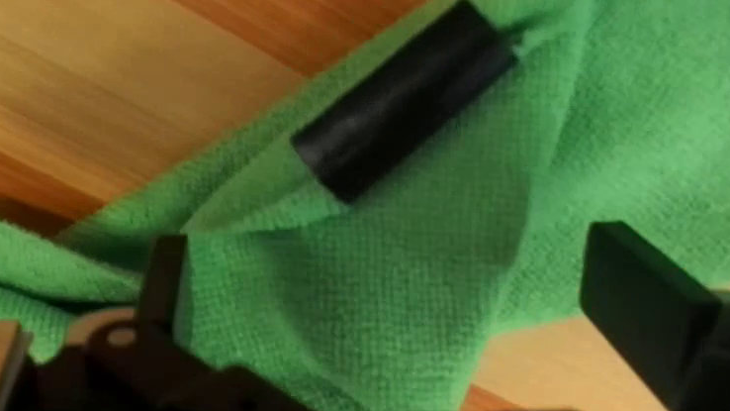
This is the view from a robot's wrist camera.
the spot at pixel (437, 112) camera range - 17.4cm.
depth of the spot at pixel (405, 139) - 17.5cm.
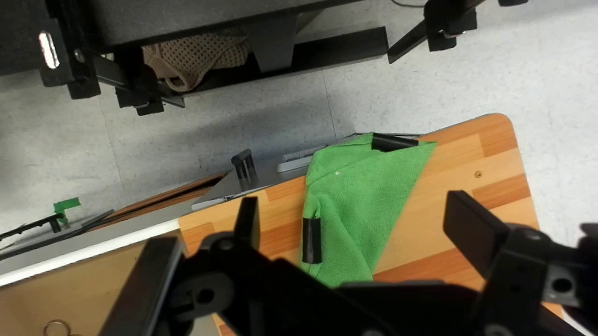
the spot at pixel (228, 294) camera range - 11.3cm.
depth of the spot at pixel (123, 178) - 93.8cm.
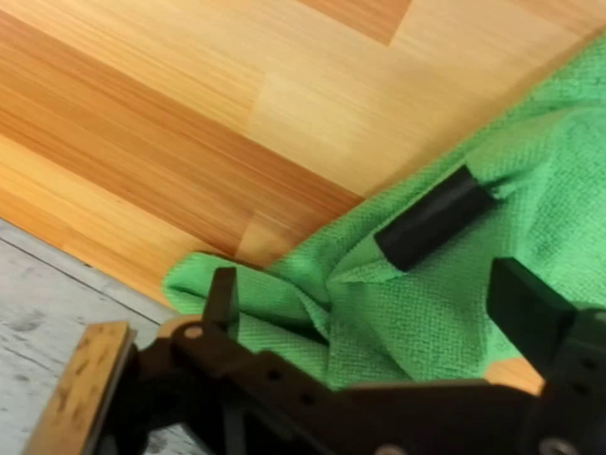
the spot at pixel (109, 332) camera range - 10.8cm.
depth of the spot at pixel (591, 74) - 17.6cm.
